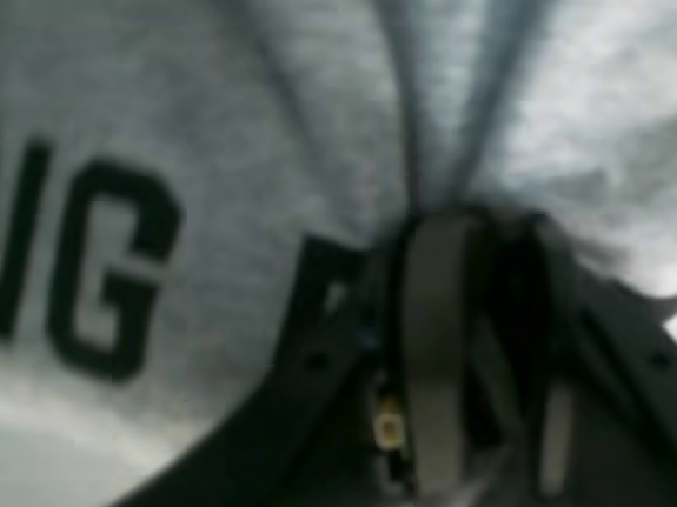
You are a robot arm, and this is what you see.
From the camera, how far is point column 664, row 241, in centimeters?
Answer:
About 10.0 centimeters from the camera.
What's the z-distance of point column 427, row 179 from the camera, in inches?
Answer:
Approximately 4.4 inches.
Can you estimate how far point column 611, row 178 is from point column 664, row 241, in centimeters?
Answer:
About 1.4 centimeters, straight-line.
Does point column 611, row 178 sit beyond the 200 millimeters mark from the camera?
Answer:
no
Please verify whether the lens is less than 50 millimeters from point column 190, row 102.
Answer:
no
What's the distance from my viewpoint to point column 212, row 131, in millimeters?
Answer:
Somewhere near 128 millimeters.
